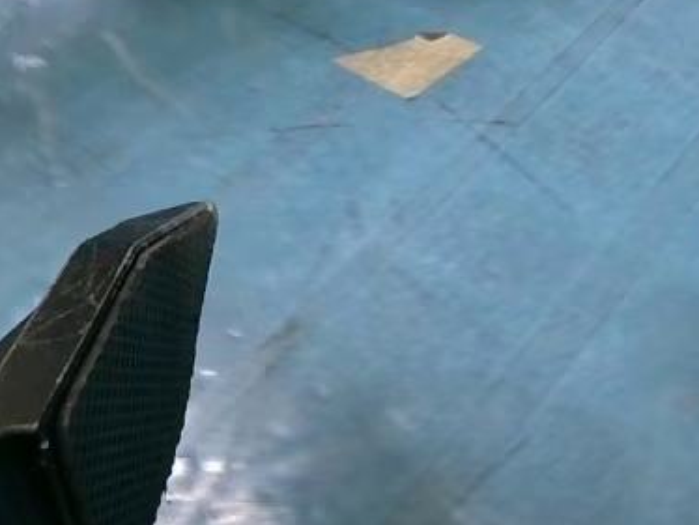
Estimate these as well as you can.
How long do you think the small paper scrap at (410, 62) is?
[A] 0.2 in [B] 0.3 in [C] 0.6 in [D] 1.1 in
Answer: [D] 1.1 in
